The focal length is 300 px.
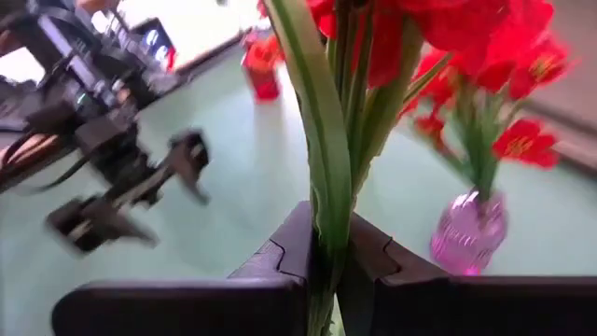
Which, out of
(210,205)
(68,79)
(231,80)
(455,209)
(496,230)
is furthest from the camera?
(231,80)

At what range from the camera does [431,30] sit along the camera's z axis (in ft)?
0.250

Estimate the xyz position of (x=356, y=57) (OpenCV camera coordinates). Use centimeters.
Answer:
(1.5, -2.7, 7.7)

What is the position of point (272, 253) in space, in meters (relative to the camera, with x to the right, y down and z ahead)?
(-0.005, 0.020, 0.068)

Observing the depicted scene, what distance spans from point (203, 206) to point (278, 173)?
13.4 centimetres

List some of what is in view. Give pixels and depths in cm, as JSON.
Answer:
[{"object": "blossoms", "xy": [438, 27], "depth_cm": 7.6}, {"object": "purple vase", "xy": [466, 232], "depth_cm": 29.8}]

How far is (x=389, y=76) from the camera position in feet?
0.259

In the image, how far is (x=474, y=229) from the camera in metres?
0.291

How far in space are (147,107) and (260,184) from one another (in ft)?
1.280

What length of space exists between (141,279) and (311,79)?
47.2 centimetres

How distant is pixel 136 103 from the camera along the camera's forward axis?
68.1cm

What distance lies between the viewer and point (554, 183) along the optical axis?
395mm

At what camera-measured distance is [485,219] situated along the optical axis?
0.282 metres

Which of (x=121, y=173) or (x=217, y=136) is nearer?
(x=121, y=173)

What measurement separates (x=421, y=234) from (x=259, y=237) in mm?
221

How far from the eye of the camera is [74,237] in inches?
12.19

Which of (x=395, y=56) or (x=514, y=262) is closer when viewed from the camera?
(x=395, y=56)

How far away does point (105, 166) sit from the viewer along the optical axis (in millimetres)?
350
